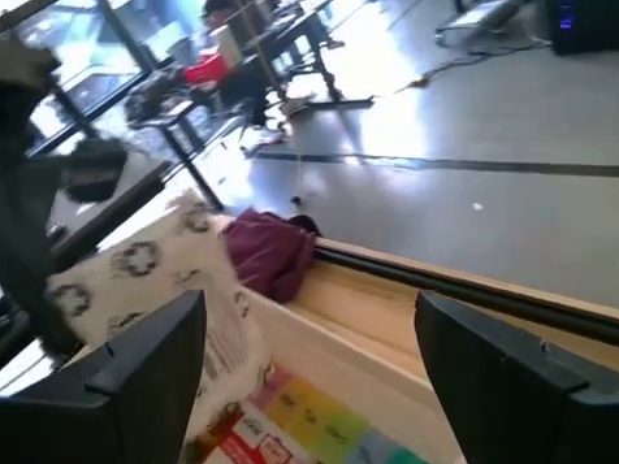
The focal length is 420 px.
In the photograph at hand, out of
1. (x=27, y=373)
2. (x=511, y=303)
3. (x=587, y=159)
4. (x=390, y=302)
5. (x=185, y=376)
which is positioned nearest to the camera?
(x=185, y=376)

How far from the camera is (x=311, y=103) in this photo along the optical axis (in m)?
3.764

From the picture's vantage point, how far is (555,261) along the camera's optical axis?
1512 mm

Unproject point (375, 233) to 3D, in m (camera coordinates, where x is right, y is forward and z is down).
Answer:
(0.314, 2.088, 0.007)

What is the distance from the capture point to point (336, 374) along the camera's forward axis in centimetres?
34.7

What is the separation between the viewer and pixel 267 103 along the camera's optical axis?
360.6 cm

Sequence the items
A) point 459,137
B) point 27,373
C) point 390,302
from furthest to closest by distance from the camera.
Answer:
point 459,137 > point 27,373 > point 390,302

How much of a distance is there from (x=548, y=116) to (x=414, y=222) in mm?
884

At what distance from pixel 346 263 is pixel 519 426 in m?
0.611

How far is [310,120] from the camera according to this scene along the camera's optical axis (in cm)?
365.6

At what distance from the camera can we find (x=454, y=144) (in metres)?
2.362

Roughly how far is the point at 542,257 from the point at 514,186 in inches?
18.07

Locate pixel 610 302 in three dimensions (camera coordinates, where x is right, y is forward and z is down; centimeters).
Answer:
(89.6, 132.4, 21.0)

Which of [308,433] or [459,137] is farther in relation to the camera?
[459,137]

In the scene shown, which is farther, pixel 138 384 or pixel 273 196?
pixel 273 196

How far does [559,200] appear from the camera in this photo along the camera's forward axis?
5.640 feet

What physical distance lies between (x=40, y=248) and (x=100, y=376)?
0.730 ft

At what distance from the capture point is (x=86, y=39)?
3167 mm

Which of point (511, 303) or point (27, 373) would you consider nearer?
point (511, 303)

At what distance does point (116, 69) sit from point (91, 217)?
283.6 cm

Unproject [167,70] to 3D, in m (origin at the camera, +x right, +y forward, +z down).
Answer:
(-0.973, 2.806, -1.099)

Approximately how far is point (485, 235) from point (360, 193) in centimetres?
85.0

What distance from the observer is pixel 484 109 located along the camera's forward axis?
8.197ft
